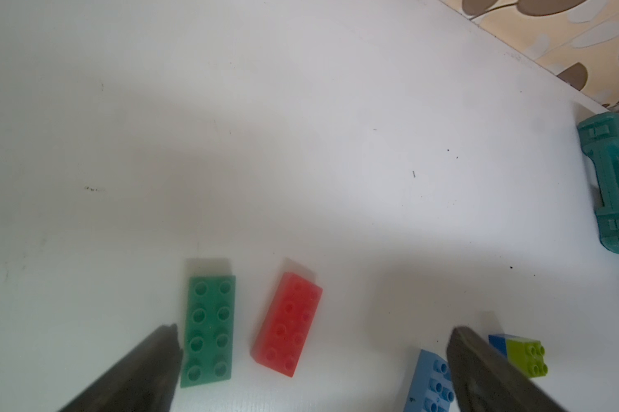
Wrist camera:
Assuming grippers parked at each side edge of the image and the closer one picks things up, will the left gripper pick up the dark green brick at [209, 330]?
yes
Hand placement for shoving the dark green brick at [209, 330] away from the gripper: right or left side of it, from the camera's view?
right
